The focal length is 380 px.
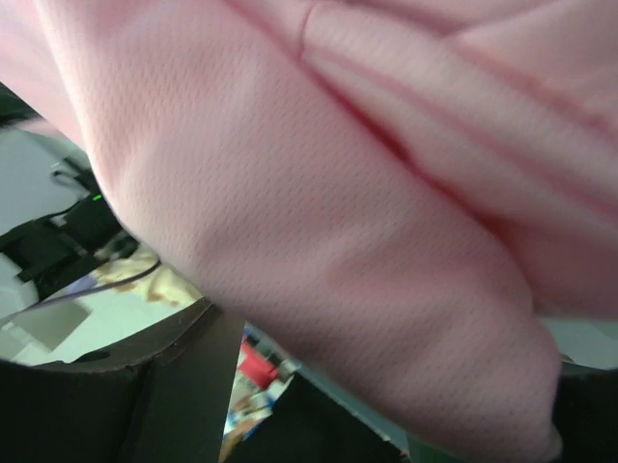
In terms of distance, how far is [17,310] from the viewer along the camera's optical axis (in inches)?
17.04

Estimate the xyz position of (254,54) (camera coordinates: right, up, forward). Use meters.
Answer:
(-0.014, 0.040, 0.082)

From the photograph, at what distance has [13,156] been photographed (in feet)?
2.144

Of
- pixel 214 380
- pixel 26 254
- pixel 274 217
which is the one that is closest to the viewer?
pixel 274 217

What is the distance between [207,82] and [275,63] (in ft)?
0.051

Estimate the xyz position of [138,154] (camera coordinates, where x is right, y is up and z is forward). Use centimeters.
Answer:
(-4.0, 1.8, 8.4)

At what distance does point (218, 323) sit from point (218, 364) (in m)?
0.012

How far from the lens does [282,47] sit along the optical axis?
83 mm

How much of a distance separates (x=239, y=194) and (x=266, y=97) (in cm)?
2.2

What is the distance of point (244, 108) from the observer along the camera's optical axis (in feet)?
0.266

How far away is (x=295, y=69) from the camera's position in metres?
0.084

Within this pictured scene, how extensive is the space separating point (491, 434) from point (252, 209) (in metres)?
0.060

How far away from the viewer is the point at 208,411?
10.0 centimetres

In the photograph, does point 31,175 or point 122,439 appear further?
point 31,175

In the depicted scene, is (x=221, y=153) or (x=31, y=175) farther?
(x=31, y=175)

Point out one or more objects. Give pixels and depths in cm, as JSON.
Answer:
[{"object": "pink cloth", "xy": [338, 212], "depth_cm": 7.9}]

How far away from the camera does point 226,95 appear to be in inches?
3.20

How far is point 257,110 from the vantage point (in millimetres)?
81
